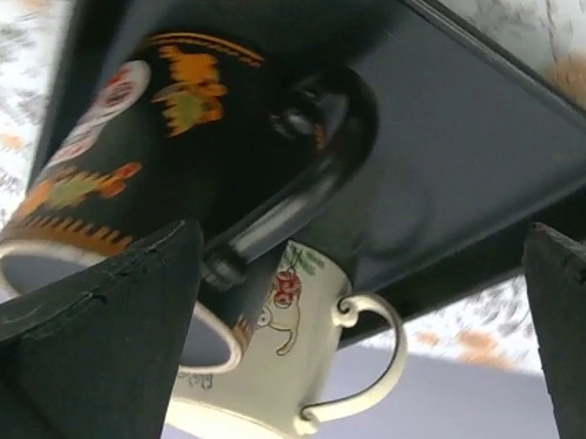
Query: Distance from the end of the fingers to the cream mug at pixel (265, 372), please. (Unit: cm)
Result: 21.4 cm
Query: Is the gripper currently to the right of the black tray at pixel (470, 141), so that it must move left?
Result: no
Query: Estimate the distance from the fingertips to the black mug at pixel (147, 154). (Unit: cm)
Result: 9.9 cm
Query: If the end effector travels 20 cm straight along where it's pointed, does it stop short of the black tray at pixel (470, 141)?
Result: no
